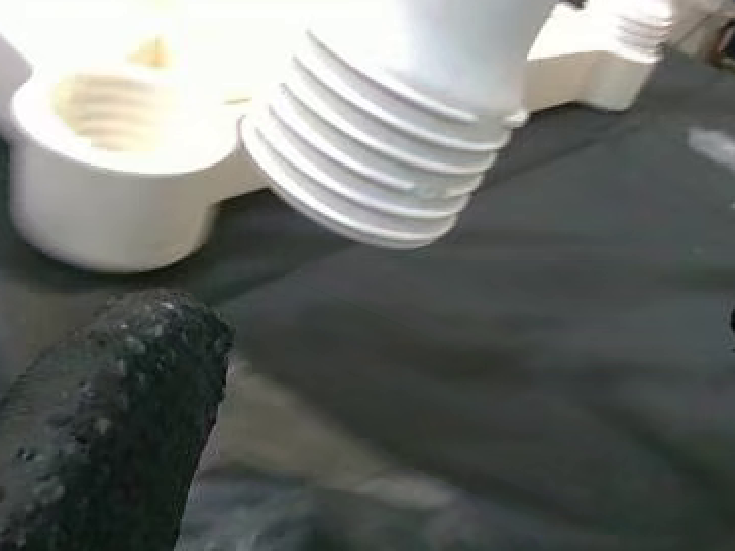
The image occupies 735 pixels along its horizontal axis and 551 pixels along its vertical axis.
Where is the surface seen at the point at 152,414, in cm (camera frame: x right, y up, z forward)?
(-2.0, -1.3, 8.0)

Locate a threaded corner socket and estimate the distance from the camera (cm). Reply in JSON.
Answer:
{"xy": [122, 124], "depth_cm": 23.4}

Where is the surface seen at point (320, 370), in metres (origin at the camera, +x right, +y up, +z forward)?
(-0.014, -0.028, 0.244)

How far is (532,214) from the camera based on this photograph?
364 mm

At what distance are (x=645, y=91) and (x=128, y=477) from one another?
55.0 centimetres

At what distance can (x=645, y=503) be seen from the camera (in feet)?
0.804

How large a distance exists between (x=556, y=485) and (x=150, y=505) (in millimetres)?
182

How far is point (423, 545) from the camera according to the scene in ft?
0.677

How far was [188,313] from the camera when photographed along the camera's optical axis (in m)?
0.095

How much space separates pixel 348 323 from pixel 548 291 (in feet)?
0.311

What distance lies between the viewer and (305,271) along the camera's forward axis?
10.88 inches

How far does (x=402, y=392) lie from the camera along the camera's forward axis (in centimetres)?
24.8

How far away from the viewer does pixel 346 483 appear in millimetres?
214

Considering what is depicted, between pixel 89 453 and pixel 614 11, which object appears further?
pixel 614 11

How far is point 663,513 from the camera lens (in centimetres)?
24.4

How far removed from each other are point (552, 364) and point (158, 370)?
0.219 meters

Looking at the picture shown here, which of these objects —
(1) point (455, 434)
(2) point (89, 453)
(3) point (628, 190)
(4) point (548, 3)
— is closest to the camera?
(2) point (89, 453)

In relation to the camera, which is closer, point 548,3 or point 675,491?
point 548,3
